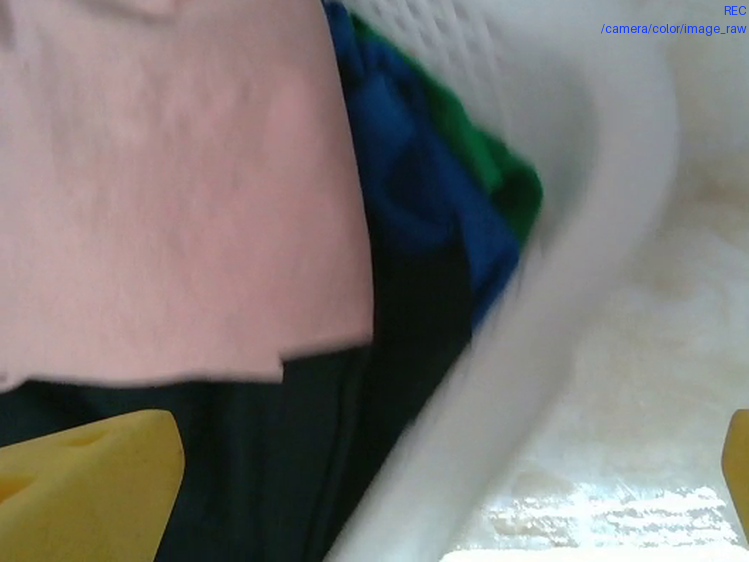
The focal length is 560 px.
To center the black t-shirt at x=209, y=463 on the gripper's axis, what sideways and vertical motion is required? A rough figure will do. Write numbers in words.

Left: seven centimetres; down: seven centimetres.

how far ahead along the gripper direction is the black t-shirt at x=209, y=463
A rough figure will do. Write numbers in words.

Five centimetres.

